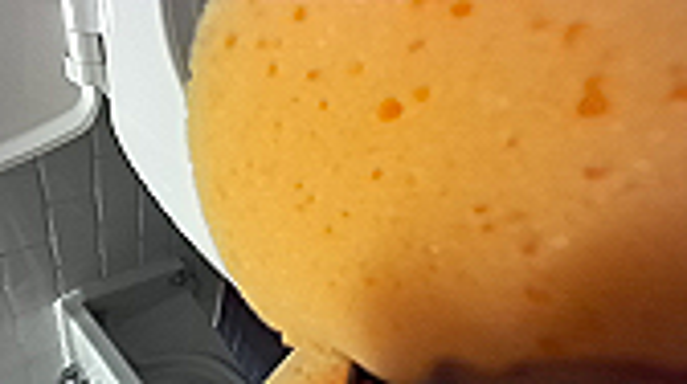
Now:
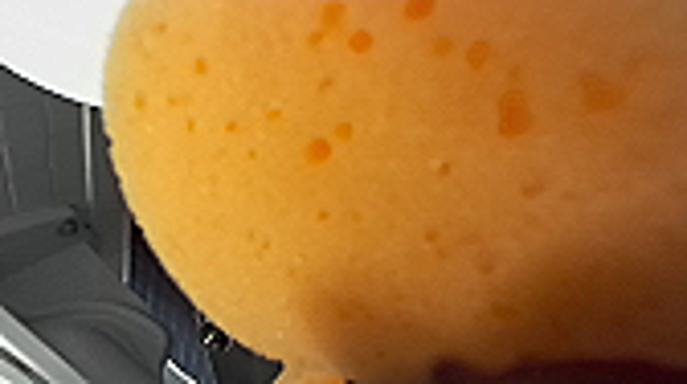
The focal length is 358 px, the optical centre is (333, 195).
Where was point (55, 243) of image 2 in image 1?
[166, 291]
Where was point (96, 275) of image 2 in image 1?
[196, 326]
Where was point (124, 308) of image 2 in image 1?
[218, 364]
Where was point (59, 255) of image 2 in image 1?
[167, 302]
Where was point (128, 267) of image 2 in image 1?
[219, 312]
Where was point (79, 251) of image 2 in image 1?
[184, 299]
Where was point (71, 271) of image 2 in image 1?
[176, 319]
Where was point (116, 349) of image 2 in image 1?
out of view
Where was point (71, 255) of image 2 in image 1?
[177, 303]
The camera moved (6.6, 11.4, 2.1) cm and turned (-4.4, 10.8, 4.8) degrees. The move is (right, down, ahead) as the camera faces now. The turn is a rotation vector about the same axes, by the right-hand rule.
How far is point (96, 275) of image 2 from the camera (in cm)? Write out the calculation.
In image 1: (196, 326)
Lens distortion: small
Corrected for the turn = (196, 326) rotated by (4.4, -10.8, -4.8) degrees = (128, 321)
Parallax in y = 321 - 275 = 46 px
Pixels from centre = 321 - 195 = 126 px
Depth = (focal length · move down - pixels from centre · move ahead) / parallax = (358 · 11.4 - 126 · 2.1) / 46 = (4081.2 - 264.6) / 46 = 3816.6 / 46 = 83.0 cm
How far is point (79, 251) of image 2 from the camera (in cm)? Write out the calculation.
In image 1: (184, 299)
Lens distortion: small
Corrected for the turn = (184, 299) rotated by (4.4, -10.8, -4.8) degrees = (111, 295)
Parallax in y = 295 - 251 = 44 px
Pixels from centre = 295 - 195 = 100 px
Depth = (focal length · move down - pixels from centre · move ahead) / parallax = (358 · 11.4 - 100 · 2.1) / 44 = (4081.2 - 210) / 44 = 3871.2 / 44 = 88.0 cm
